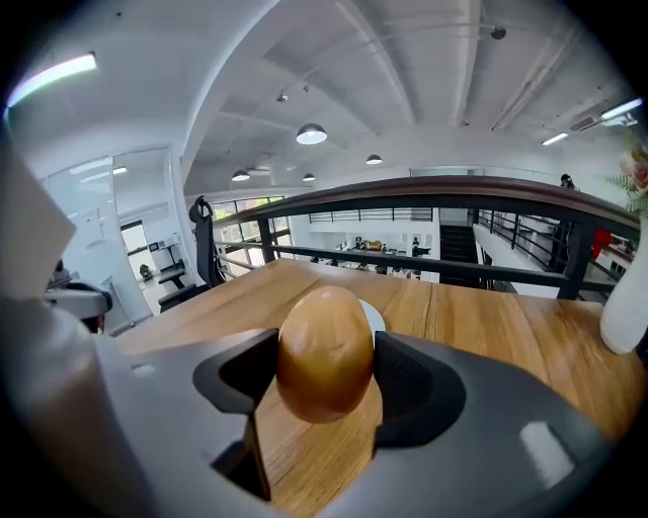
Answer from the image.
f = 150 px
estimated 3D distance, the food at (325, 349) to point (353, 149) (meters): 6.877
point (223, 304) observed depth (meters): 0.337
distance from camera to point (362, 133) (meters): 4.423
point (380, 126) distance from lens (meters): 3.999
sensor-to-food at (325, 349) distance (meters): 0.070
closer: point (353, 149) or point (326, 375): point (326, 375)
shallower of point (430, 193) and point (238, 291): point (430, 193)
